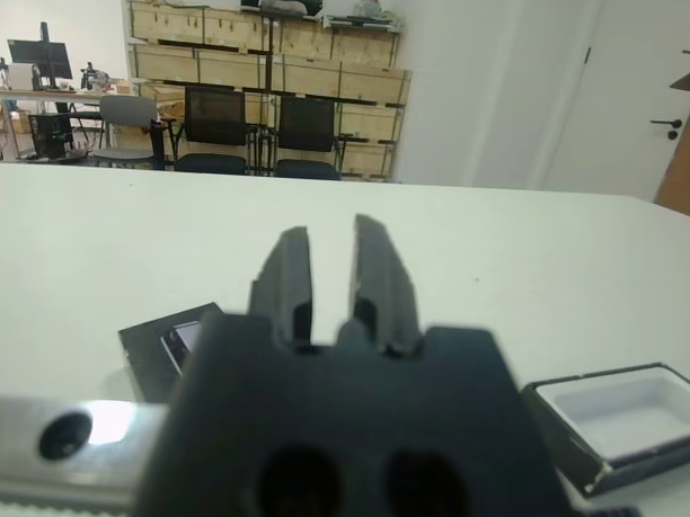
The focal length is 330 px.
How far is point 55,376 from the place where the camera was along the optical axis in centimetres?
18.7

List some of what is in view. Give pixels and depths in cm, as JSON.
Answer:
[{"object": "box", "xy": [624, 421], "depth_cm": 18.7}, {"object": "lid", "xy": [167, 346], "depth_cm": 18.6}]

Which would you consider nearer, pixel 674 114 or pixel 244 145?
pixel 674 114

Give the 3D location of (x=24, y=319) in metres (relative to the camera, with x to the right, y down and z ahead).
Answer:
(-0.231, 0.044, 0.225)

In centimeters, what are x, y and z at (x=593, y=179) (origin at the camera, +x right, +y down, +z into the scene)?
(134.6, -42.8, 185.4)

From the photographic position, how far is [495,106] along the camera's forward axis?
7.420 feet

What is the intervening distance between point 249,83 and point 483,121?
5.514 feet

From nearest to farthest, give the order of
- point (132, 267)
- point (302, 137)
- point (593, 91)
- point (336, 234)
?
point (132, 267) → point (336, 234) → point (593, 91) → point (302, 137)

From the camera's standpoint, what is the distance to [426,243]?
0.432 m

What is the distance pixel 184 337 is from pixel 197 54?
270.4 cm

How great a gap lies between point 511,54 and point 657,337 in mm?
2402

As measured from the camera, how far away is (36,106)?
2.642 m

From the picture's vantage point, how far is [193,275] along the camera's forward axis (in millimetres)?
307

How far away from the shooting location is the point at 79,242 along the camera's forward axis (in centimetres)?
33.3

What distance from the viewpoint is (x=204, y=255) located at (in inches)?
13.49

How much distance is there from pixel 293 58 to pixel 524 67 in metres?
1.523

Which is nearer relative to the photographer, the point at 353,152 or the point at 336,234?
the point at 336,234

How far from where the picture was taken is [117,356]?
209 millimetres
